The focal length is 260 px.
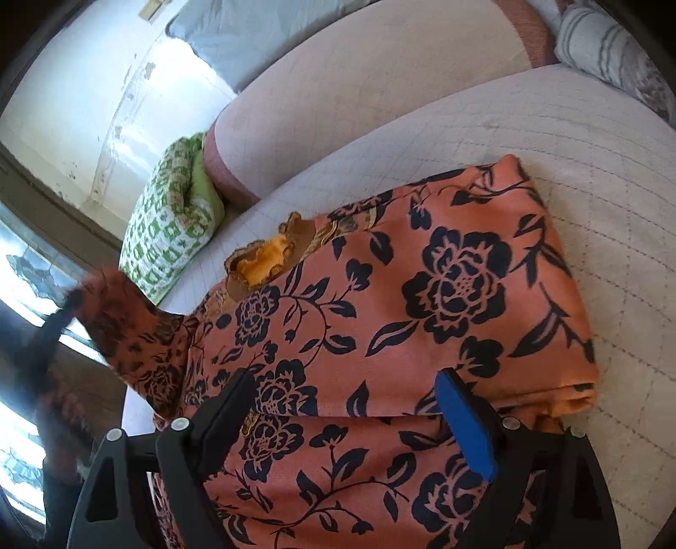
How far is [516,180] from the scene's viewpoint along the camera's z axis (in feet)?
0.37

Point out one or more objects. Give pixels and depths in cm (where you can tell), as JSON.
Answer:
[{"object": "striped pillow", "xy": [604, 47]}, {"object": "pale quilted sofa seat", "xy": [571, 139]}, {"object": "sofa backrest", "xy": [359, 85], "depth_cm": 27.7}]

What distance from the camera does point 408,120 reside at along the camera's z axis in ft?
0.83

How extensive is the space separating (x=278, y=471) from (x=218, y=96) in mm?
803

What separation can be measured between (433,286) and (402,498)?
0.10m

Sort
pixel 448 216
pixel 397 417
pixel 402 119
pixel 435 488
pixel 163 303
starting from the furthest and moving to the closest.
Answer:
pixel 163 303 > pixel 402 119 > pixel 448 216 > pixel 397 417 > pixel 435 488

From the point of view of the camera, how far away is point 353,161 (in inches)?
10.63

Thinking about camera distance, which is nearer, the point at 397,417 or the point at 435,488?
the point at 435,488

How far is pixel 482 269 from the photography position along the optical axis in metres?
0.11

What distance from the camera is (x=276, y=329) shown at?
0.574 ft

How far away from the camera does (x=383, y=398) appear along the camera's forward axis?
0.11 metres

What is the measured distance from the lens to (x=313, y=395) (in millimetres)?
130

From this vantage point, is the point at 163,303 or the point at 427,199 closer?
the point at 427,199

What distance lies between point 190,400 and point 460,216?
278 mm

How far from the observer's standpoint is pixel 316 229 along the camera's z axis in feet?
0.73

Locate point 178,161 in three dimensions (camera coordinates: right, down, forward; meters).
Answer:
(-0.403, -0.330, 0.487)

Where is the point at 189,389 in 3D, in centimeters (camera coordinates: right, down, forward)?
(-15.9, 9.9, 22.5)

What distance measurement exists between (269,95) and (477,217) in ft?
1.28
